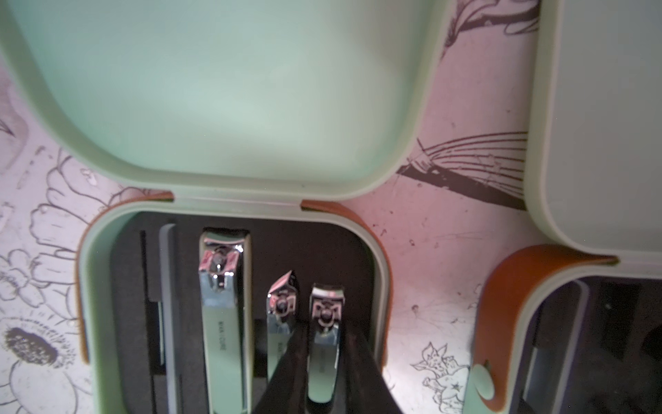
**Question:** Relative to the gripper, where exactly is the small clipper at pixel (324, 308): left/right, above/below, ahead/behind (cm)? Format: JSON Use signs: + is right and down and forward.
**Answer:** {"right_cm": -0.1, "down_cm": -1.6, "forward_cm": -0.1}

